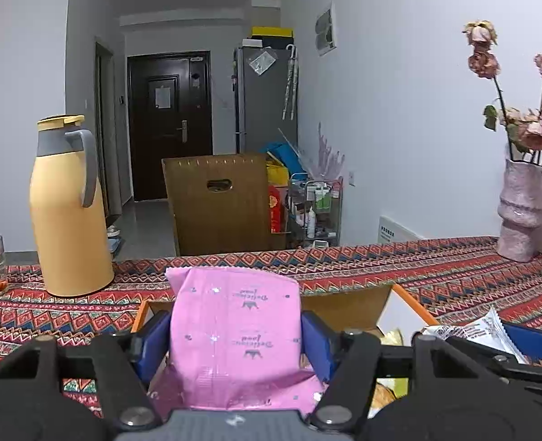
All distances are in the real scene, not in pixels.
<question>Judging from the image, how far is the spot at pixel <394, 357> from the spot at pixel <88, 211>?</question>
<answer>54 centimeters.</answer>
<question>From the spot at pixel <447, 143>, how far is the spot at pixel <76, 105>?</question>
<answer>278 centimeters.</answer>
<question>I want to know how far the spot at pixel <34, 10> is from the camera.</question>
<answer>188 centimeters.</answer>
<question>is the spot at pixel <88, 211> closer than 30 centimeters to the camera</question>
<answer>No.</answer>
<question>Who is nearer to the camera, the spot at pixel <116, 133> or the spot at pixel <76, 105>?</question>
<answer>The spot at pixel <76, 105>.</answer>
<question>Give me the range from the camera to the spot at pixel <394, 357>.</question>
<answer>10 centimeters.</answer>
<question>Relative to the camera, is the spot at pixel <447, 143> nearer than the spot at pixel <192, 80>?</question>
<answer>Yes.</answer>
